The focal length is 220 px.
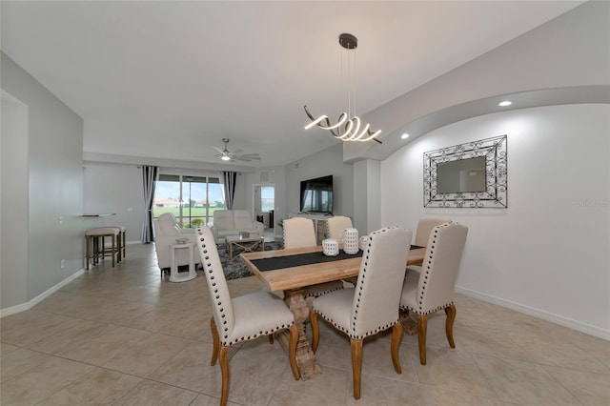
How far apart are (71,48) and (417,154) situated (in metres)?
4.25

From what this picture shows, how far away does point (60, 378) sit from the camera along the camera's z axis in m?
1.52

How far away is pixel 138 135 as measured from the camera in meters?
4.66

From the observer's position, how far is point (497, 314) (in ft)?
7.93

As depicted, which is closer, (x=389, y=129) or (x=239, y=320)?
(x=239, y=320)

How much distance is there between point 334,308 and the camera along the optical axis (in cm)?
160

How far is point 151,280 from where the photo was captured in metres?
3.50

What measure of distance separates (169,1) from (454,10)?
6.72 ft

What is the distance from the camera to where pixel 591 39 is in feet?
5.22

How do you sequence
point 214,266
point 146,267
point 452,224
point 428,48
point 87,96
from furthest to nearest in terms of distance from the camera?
point 146,267 → point 87,96 → point 428,48 → point 452,224 → point 214,266

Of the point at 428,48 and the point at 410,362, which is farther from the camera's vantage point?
the point at 428,48

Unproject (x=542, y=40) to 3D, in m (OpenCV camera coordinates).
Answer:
(1.93, -1.32, 1.78)

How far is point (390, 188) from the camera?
3895mm

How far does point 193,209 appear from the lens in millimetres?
7836

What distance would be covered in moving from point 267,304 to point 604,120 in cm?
332

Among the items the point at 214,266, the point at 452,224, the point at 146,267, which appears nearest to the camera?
the point at 214,266

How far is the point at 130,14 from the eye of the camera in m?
1.67

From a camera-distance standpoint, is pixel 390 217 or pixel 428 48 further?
pixel 390 217

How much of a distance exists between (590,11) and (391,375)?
9.75 feet

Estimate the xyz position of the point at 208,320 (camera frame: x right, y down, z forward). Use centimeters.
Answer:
(-101, 123, 229)

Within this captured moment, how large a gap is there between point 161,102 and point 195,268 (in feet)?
9.28

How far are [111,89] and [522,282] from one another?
5.40m

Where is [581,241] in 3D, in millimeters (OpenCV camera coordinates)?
(2632, 367, 2092)
